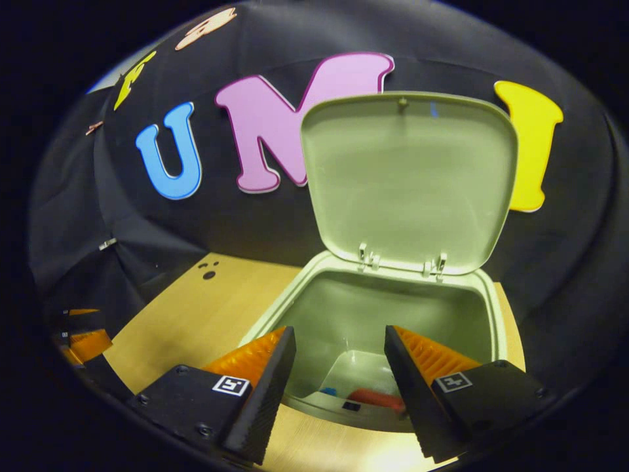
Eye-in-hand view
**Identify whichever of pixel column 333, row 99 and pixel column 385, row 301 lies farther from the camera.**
pixel column 385, row 301

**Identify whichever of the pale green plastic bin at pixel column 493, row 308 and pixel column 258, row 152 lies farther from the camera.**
pixel column 258, row 152

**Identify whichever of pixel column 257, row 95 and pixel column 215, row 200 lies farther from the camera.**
pixel column 215, row 200

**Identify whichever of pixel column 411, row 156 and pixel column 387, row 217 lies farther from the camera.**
pixel column 387, row 217

